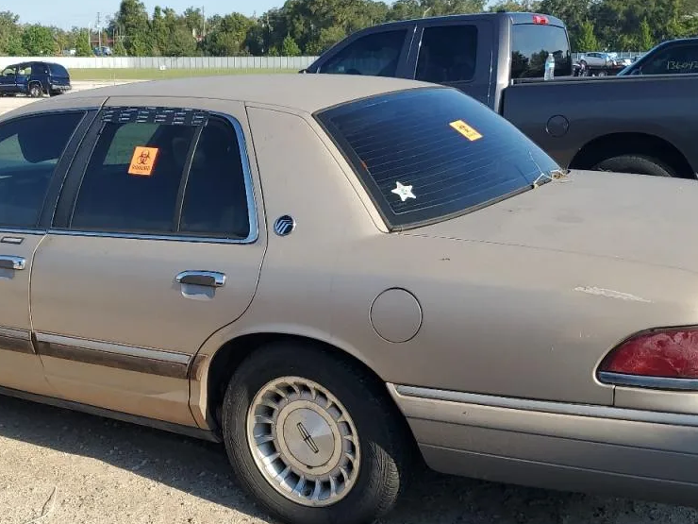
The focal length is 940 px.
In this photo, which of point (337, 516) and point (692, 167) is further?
point (692, 167)

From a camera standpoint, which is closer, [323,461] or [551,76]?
[323,461]

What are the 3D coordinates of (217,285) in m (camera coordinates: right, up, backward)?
(-0.49, -0.09, -3.43)

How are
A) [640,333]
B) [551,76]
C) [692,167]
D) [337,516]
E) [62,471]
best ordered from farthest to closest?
1. [551,76]
2. [692,167]
3. [62,471]
4. [337,516]
5. [640,333]

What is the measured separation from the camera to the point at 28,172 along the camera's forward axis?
4.24 meters

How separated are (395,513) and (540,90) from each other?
15.4ft

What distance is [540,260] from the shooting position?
3.02 m

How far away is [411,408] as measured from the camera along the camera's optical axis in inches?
124

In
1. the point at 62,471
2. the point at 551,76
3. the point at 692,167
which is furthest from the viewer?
the point at 551,76

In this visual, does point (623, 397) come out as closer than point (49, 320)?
Yes

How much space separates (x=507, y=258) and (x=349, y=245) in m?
0.54

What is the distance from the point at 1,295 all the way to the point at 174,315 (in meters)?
0.98

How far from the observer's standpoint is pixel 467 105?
4.37 metres

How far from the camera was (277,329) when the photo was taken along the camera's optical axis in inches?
130

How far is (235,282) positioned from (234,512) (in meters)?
0.97

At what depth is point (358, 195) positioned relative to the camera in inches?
132

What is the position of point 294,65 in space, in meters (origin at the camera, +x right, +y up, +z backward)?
(-4.64, 16.56, -79.68)

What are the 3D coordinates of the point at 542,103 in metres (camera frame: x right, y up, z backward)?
(1.50, 1.23, -7.50)

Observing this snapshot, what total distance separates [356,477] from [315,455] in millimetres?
185

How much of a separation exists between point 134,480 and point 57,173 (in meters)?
1.38

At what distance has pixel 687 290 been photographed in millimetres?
2810

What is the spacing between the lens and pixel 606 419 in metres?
2.86

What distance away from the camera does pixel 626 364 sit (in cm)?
283
